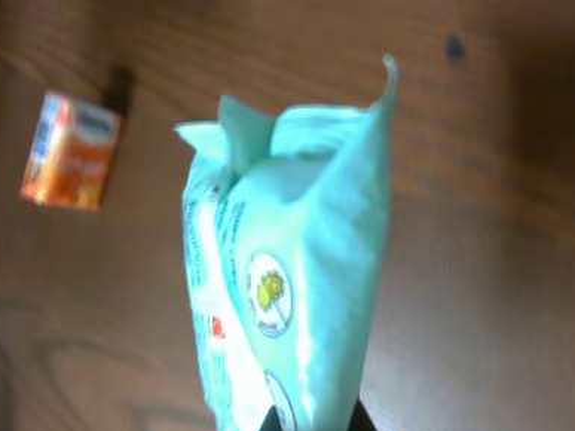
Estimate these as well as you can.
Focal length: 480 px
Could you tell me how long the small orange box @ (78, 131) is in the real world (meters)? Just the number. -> 0.073
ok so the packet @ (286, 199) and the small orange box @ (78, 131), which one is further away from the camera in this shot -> small orange box
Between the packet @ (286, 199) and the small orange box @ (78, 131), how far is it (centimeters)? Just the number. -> 29.7
